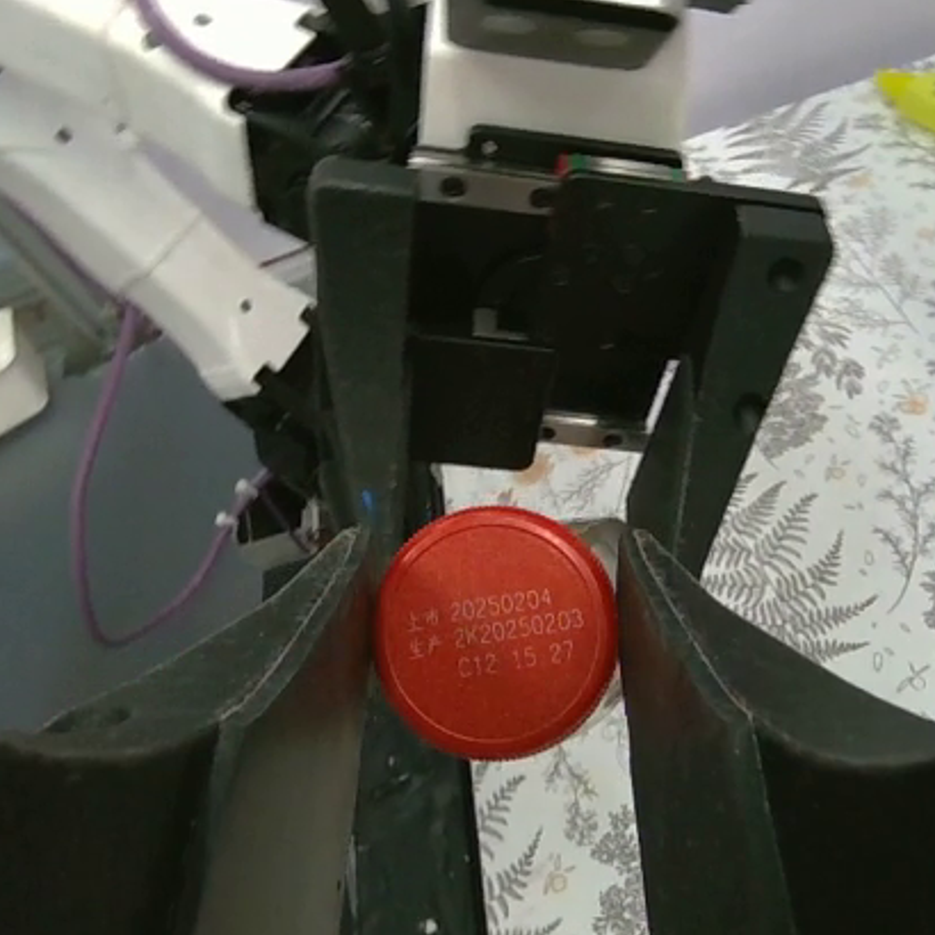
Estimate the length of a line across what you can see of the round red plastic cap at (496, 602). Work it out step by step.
Actual span ≈ 3.8 cm
Opposite edges: (496, 507), (496, 758)
Span in pixels = 758 - 507 = 251 px
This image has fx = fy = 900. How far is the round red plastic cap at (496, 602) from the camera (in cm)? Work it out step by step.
Depth = focal length × actual span / span in pixels = 900 × 3.8 / 251 = 13.6 cm
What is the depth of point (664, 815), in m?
0.089
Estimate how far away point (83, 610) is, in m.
0.643
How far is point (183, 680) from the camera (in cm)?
8.4
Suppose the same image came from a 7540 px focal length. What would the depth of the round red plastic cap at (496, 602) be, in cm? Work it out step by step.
Depth = focal length × actual span / span in pixels = 7540 × 3.8 / 251 = 114.2 cm
